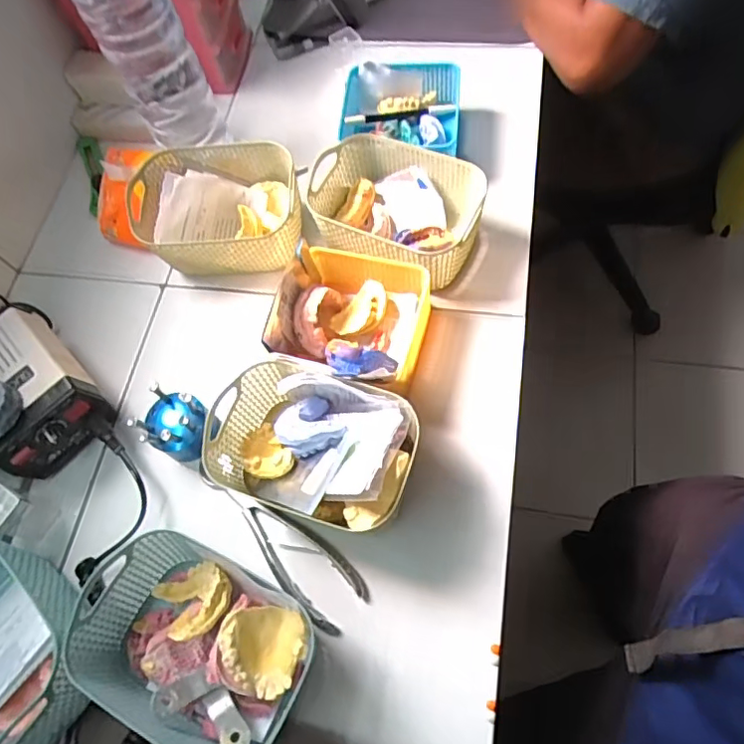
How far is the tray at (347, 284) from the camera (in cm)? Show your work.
Edges: (278, 286), (425, 335)
Physical span ≈ 15.1 cm
Span in pixels = √((425 − 278)² + (335 − 286)²) = 155 px
Focal length ≈ 550 px
Depth = focal length × physical span ÷ span in pixels = 550 × 15.1 ÷ 155 = 53.6 cm
